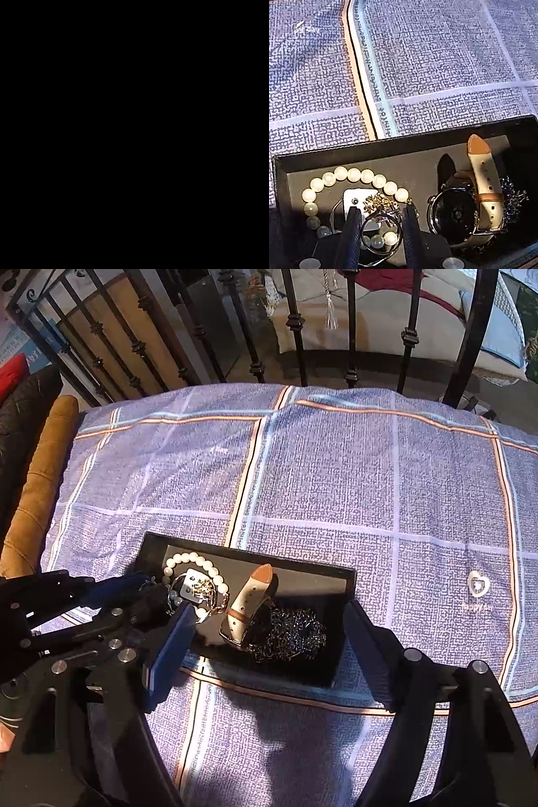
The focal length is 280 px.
**how far is the black tray seen at (530,131) from the tan-strapped watch seen at (481,194) in real life
I need it in mm. Number only.**
95

**From this vantage point, how far off is the tan-strapped watch seen at (481,194) (mm)? Number only.**
153

**I'd like the distance from the camera to the black tray seen at (530,131). I need it in mm. Number only.**
214

**What's the camera's distance to point (445,210) (mm)? Number only.**
198

